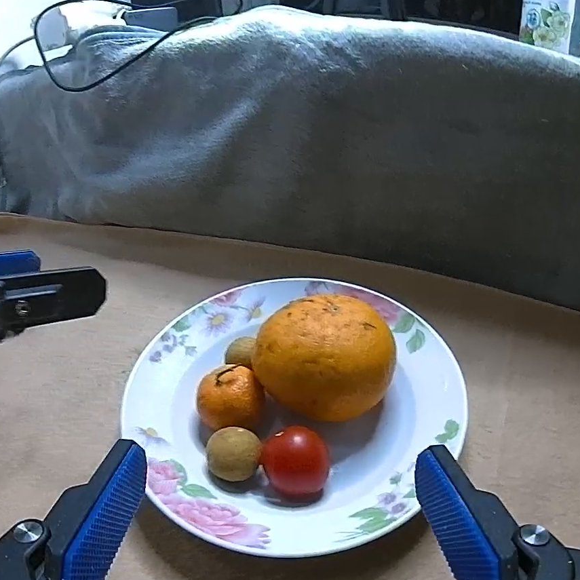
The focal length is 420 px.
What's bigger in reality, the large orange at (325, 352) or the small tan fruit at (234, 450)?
the large orange
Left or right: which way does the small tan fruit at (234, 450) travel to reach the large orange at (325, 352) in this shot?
right
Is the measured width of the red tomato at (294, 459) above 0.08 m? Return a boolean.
false
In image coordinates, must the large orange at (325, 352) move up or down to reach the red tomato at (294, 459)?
down
